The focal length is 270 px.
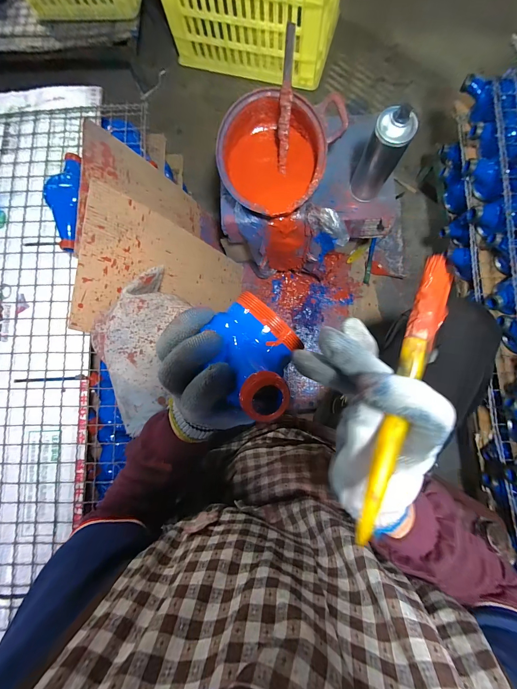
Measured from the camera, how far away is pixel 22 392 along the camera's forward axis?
55.7 centimetres

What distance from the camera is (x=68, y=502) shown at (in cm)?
53.3

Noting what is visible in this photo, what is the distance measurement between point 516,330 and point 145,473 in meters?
0.675

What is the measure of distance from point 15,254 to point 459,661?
864 mm

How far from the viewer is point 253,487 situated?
1.252 feet

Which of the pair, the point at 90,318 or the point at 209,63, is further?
the point at 209,63

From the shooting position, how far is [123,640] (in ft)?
0.605

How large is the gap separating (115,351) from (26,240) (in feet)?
1.336

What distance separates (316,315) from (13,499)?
31.30 inches

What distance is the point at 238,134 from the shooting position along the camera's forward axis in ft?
1.757

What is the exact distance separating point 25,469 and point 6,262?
0.431 m

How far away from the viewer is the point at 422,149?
2.814ft

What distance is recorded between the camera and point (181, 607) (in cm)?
19.7

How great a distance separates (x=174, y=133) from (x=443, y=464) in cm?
139.6

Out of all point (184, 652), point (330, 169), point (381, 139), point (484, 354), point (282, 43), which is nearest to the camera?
point (184, 652)

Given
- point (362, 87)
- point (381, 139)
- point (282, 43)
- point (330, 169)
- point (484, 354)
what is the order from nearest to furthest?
point (484, 354)
point (381, 139)
point (330, 169)
point (282, 43)
point (362, 87)

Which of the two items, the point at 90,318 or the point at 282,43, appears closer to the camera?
the point at 90,318

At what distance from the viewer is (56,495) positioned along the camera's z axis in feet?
1.751

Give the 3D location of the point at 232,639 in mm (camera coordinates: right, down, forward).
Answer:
(-15, 181, 170)

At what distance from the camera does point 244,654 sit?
0.162m

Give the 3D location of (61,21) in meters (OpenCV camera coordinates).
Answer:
(-0.619, -1.028, 0.853)

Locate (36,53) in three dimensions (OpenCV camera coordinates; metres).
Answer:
(-0.721, -0.956, 0.886)

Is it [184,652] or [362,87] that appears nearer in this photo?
[184,652]
